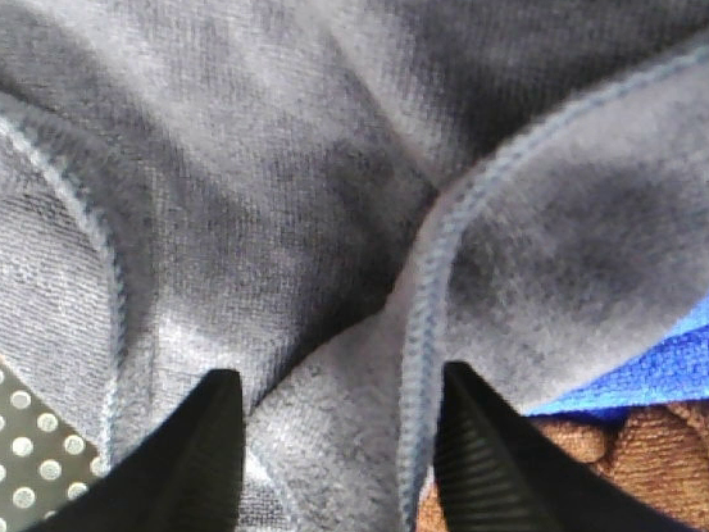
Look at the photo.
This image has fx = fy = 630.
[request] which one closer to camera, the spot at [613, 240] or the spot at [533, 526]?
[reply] The spot at [533, 526]
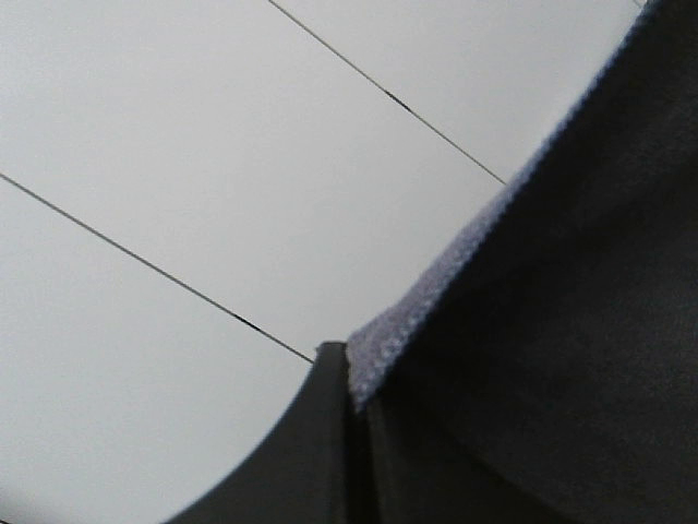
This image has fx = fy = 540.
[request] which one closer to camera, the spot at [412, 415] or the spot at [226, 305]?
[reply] The spot at [412, 415]
